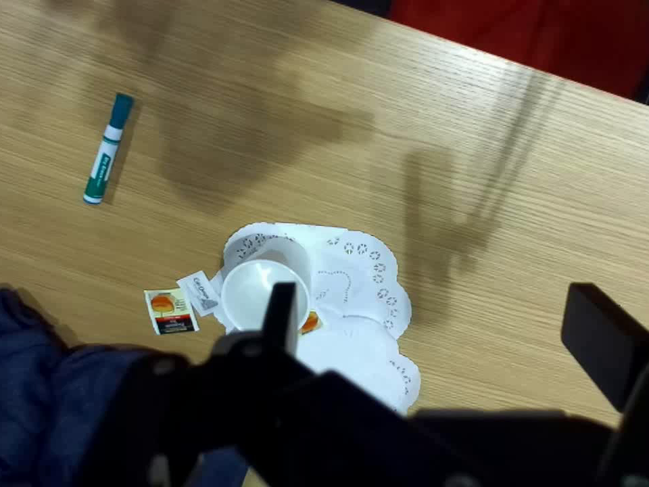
Question: From the camera, how far is pixel (328, 264)? A rough figure will do. Say it as you would aloud.
Answer: six hundred seven millimetres

Question: Check the photo: how much farther is pixel (132, 323) than pixel (140, 88)? A rough figure will do. Say it as you would aloud.
Answer: one hundred thirty-one millimetres

Question: I want to know how far pixel (233, 34) is from the camera. A rough figure will do. Say it as you would aloud.
Answer: five hundred eleven millimetres

Question: Give me the depth of pixel (447, 336). A rough figure will do. Say it as you would aloud.
Answer: six hundred thirty-eight millimetres

Question: please estimate depth for pixel (146, 34)
A rough figure will do. Say it as you would aloud.
Answer: five hundred seventeen millimetres

Question: Depth reading at pixel (111, 241)? A rough figure will do. Say it as you would aloud.
Answer: six hundred nineteen millimetres

